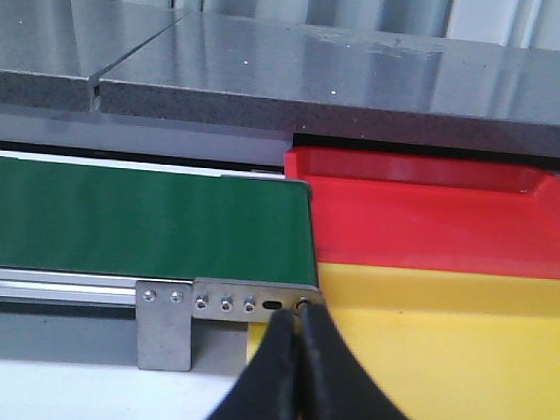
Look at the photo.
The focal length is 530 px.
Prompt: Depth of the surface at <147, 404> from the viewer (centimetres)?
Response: 32.6 cm.

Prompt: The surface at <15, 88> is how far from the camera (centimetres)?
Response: 59.1 cm.

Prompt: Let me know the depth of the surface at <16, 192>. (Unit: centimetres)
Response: 40.0 cm.

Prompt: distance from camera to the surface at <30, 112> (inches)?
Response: 24.1 in.

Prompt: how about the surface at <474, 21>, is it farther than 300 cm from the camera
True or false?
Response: False.

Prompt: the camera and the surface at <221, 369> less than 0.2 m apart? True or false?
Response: False.

